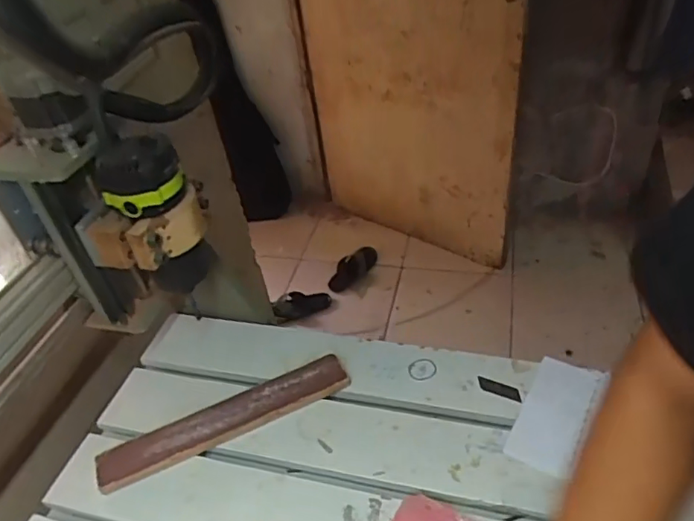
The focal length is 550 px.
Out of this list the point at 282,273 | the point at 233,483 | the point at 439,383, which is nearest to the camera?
the point at 233,483

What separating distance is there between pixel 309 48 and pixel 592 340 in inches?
52.00

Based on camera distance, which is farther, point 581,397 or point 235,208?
point 235,208

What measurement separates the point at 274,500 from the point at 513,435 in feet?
0.90

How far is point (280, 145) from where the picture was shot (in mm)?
2243

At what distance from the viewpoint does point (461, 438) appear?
24.41 inches

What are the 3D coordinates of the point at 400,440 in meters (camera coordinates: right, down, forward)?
(0.061, 0.206, 0.628)

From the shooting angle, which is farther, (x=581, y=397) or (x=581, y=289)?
(x=581, y=289)

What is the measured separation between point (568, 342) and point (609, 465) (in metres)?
1.39

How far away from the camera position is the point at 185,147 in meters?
1.20

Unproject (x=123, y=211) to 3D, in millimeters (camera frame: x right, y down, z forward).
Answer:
(-223, -49, 544)

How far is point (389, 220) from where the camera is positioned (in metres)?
2.00

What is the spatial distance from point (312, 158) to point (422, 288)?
770 millimetres

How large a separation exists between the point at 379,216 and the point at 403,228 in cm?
10.6

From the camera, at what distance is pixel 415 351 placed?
71.4 cm

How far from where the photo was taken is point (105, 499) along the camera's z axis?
0.61m

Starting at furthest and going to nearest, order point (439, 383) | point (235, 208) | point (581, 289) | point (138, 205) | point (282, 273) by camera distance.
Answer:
point (282, 273)
point (581, 289)
point (235, 208)
point (439, 383)
point (138, 205)

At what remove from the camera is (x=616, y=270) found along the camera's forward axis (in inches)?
73.07

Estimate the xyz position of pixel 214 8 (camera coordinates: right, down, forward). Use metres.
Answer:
(-0.498, -0.949, 2.059)

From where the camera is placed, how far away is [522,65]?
4.920 feet

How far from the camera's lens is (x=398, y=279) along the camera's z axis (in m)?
1.93

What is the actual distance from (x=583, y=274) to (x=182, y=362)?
1537mm
